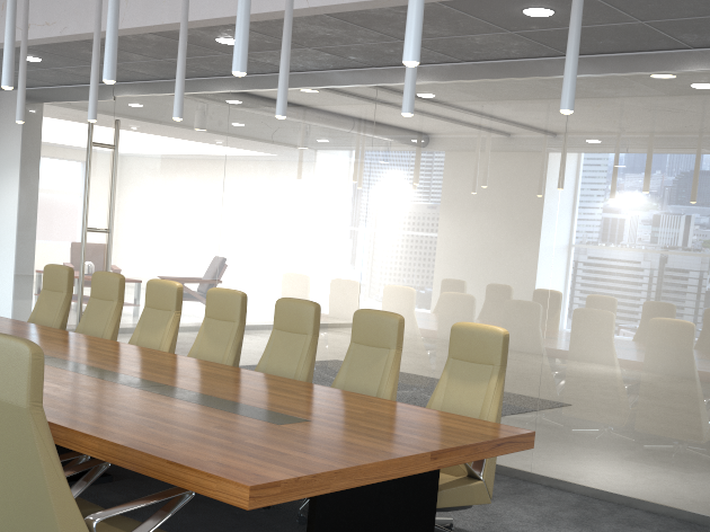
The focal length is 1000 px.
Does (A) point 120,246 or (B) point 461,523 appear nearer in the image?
(B) point 461,523

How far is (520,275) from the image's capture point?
8.46m

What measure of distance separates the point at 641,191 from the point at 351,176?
2.92m

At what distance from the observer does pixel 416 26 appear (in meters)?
4.07

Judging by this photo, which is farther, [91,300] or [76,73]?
[76,73]

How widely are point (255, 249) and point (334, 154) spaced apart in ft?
4.59

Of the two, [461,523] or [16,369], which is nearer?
[16,369]

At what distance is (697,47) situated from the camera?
7.53 metres

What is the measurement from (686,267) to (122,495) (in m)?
4.45

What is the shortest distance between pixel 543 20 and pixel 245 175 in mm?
4373

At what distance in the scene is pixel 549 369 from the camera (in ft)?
27.1

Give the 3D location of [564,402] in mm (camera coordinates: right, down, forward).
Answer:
(1706, 1120, 8163)

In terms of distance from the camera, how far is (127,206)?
11825 millimetres

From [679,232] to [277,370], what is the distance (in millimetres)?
3205

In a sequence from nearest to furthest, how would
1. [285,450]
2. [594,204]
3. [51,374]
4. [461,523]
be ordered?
[285,450]
[51,374]
[461,523]
[594,204]

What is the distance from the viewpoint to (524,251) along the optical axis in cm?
844

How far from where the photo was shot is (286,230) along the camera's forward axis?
10.2 m

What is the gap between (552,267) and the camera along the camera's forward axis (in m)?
8.27

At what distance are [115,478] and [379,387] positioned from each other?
2.08 m

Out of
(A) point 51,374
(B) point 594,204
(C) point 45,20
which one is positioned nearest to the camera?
(A) point 51,374

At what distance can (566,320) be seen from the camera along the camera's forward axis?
322 inches

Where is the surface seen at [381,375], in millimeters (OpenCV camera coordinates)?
(187, 778, 7049)

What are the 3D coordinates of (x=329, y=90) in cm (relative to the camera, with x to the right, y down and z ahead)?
(-25, -171, 987)
